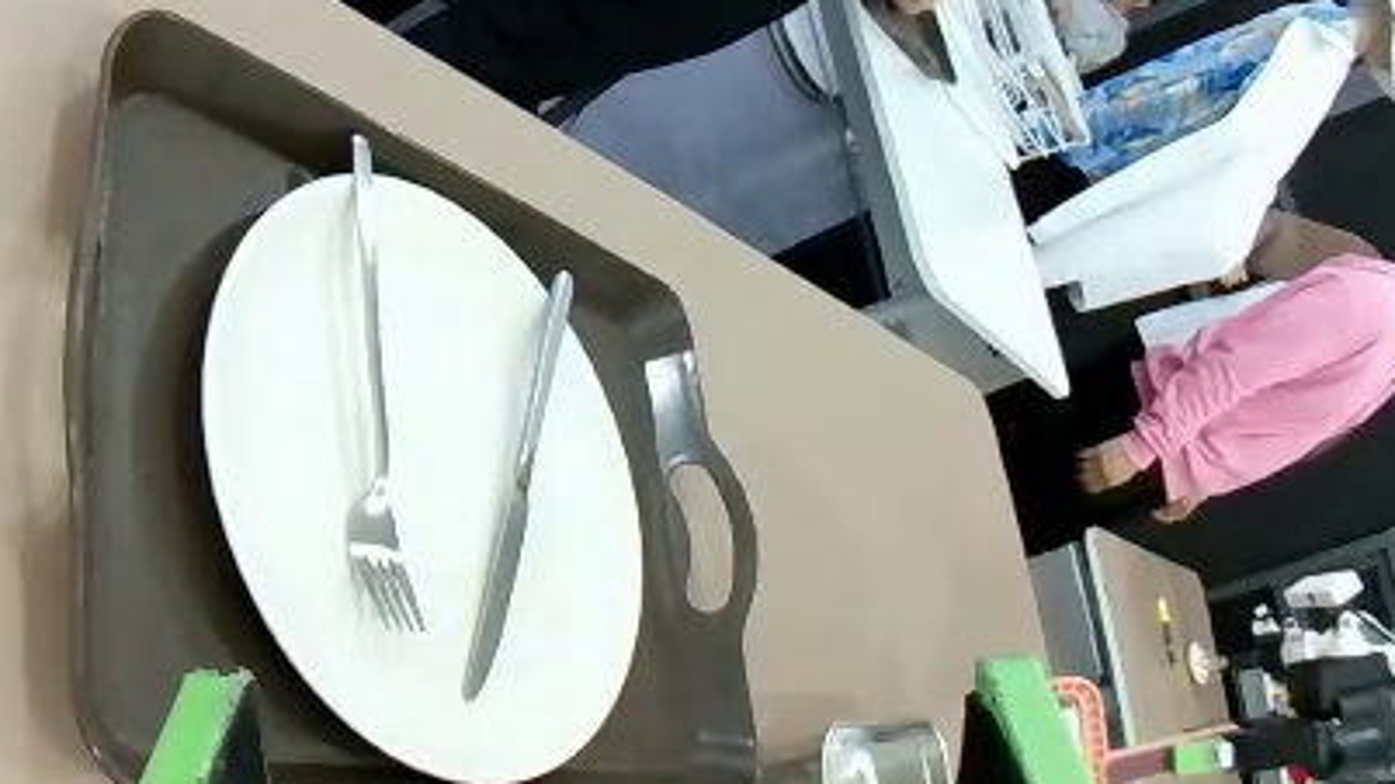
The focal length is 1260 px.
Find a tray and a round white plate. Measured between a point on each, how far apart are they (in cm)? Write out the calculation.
Tray: at (203, 137), depth ≈ 47.4 cm
Round white plate: at (466, 303), depth ≈ 56.1 cm
Difference in the image plane ≈ 11.5 cm
Depth difference = 56.1 - 47.4 = 8.7 cm
Distance = √(difference in the image plane² + depth difference²) = √(11.5² + 8.7²) = 14.4 cm
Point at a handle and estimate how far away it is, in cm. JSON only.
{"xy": [556, 293], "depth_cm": 60.3}
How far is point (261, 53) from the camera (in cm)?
52.1
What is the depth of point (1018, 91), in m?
1.93
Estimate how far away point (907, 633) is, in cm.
89.2
